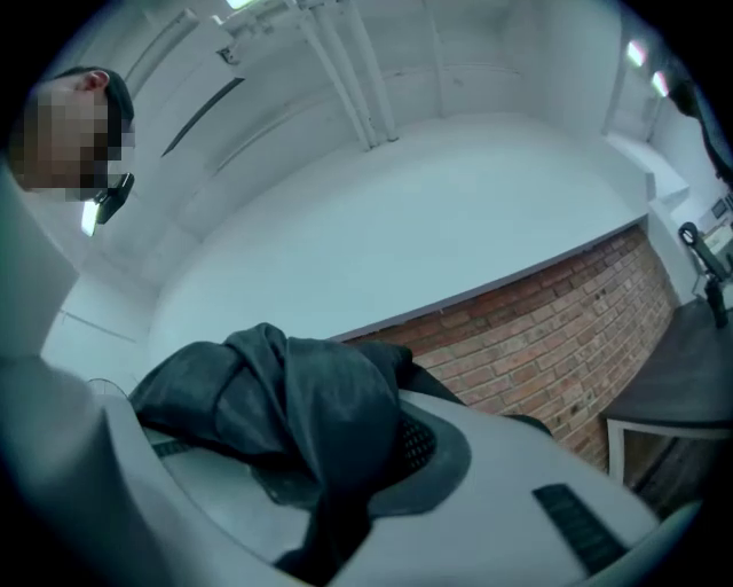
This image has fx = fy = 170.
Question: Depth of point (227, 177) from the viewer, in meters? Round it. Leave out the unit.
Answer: 1.17

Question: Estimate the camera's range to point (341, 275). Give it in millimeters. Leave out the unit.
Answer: 721

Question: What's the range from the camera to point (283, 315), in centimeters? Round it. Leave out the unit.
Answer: 74

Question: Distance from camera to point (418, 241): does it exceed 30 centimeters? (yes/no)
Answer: Yes

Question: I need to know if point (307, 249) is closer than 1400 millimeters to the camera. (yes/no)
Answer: Yes

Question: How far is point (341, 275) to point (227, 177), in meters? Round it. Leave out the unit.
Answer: 1.68

